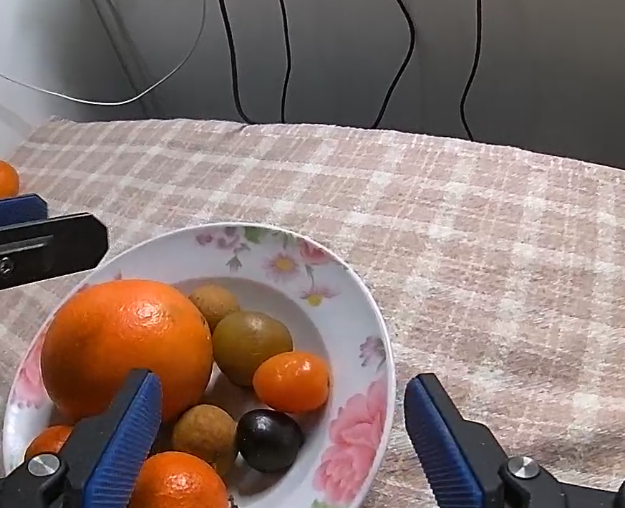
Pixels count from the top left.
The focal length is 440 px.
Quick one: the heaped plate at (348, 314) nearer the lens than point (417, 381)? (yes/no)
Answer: no
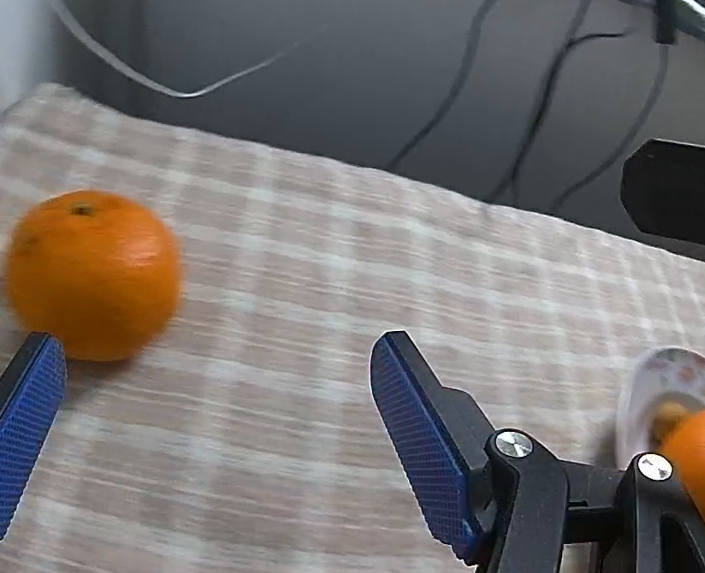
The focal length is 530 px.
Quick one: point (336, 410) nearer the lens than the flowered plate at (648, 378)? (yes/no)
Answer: yes
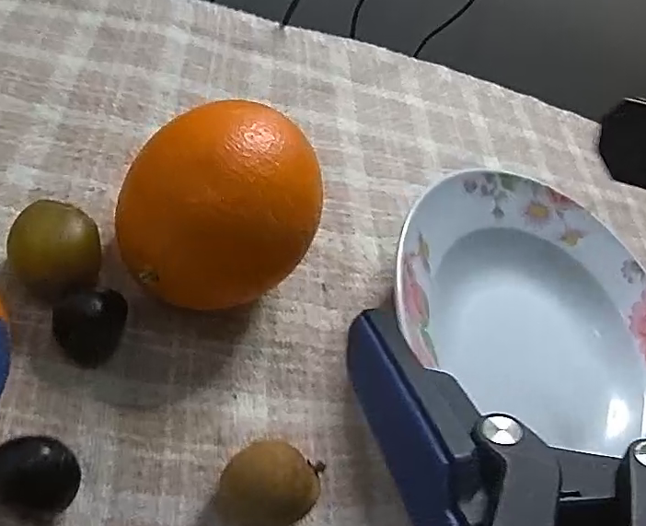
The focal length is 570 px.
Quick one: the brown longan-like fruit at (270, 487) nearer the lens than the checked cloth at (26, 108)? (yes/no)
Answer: yes
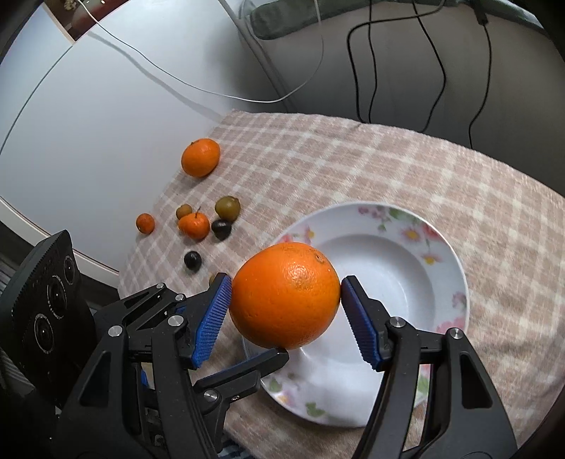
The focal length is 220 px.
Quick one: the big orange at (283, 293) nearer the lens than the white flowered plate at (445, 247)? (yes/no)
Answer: yes
